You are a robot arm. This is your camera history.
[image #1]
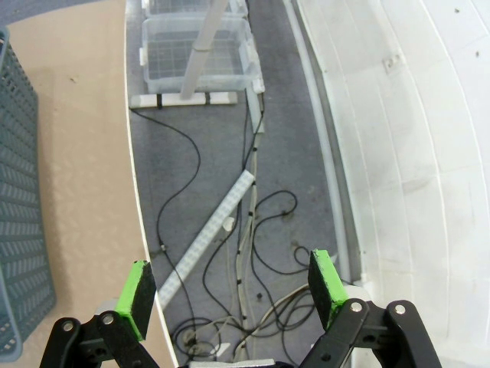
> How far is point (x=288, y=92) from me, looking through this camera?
1.42 metres
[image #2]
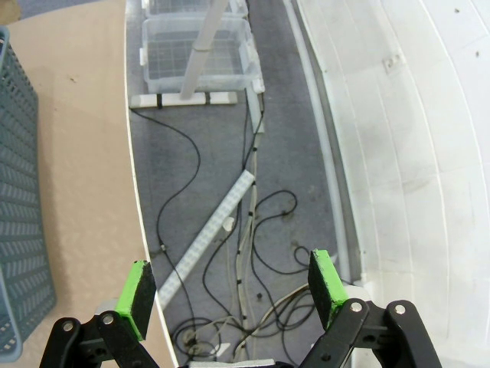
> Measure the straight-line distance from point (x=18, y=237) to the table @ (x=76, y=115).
0.17 metres
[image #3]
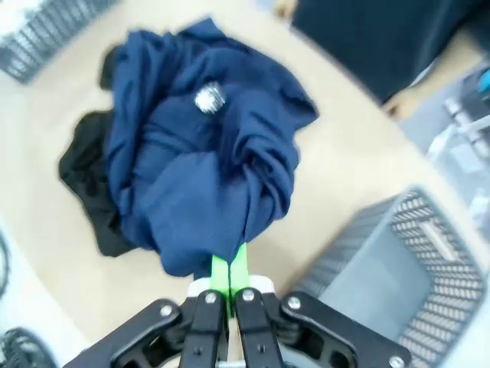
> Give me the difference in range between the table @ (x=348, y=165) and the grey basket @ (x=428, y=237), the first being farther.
0.08 metres
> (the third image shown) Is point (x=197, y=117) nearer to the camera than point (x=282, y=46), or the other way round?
Point (x=197, y=117)
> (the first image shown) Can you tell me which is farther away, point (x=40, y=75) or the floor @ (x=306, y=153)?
The floor @ (x=306, y=153)
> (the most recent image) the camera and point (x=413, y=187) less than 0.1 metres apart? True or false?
False
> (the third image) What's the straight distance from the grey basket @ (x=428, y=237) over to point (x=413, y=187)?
0.10 metres
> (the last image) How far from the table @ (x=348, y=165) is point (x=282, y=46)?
0.23 metres
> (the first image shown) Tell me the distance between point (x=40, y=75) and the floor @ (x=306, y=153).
1.27 metres
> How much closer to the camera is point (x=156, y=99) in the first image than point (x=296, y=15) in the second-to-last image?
0.28 metres
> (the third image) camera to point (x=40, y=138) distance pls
0.38 metres
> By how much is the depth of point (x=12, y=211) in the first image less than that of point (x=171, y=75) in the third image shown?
0.12 metres
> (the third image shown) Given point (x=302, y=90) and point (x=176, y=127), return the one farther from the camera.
Point (x=302, y=90)
